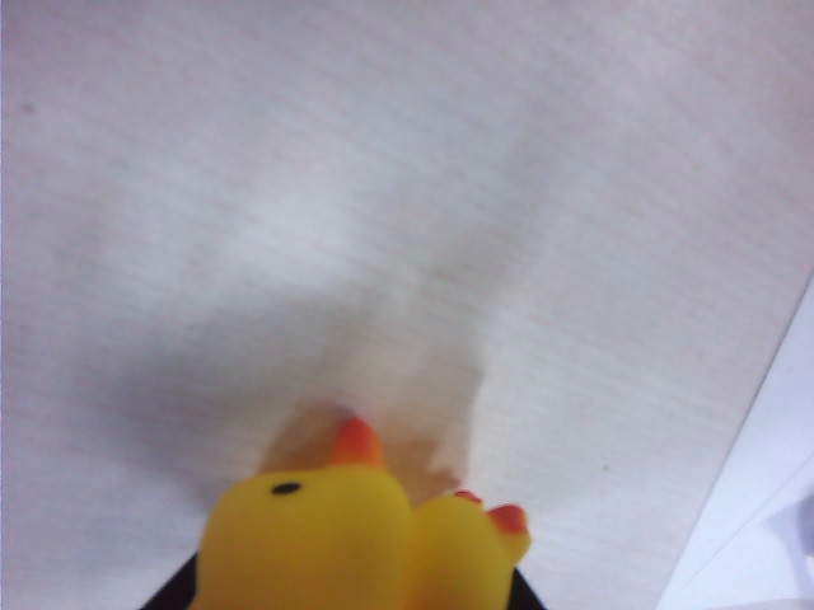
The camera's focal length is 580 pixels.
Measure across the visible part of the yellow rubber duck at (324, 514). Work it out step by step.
Actual size: about 5.0 cm
Endpoints: (211, 514), (523, 514)
Size in the image = 523 - 211 = 312 px
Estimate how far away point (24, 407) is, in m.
0.086
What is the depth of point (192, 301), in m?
0.081
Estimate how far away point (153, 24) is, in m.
0.061
